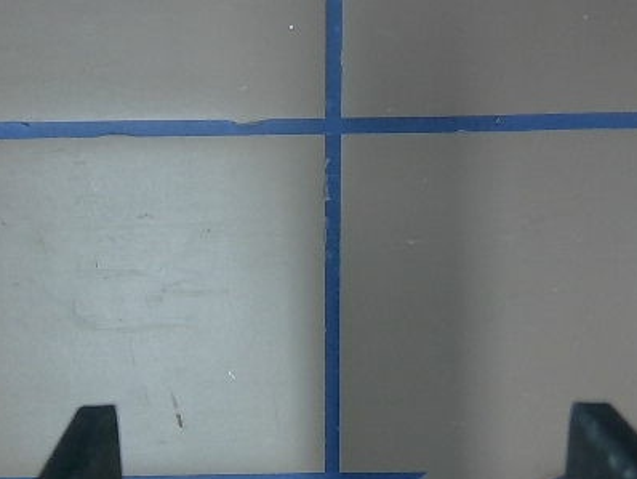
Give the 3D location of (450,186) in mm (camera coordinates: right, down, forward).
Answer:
(81, -33, 467)

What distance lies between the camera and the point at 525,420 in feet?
1.65

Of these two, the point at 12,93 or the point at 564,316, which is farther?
the point at 564,316

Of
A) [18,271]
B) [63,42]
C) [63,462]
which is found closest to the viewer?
[63,462]

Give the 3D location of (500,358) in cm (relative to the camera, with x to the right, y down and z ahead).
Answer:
(11.8, 7.7, 49.2)

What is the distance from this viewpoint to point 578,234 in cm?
47.6

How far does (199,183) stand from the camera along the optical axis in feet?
1.51

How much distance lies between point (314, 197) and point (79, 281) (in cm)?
15.8

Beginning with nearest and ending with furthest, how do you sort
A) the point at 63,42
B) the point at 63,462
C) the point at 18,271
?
the point at 63,462, the point at 63,42, the point at 18,271

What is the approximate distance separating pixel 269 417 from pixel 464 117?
0.752 ft

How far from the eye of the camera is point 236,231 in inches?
18.38

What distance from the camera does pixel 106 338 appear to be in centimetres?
47.8

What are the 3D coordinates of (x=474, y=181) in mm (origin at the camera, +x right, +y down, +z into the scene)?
(96, -36, 466)

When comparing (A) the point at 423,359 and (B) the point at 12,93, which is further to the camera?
(A) the point at 423,359

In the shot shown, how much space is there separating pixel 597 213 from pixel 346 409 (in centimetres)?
20.2

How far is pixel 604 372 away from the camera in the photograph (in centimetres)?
49.7

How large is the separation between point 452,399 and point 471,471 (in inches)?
2.14

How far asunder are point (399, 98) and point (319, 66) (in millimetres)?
52

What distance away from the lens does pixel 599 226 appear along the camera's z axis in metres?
0.48

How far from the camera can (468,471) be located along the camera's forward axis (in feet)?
1.67

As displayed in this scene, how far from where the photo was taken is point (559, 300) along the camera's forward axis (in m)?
0.48

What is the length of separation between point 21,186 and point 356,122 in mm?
209
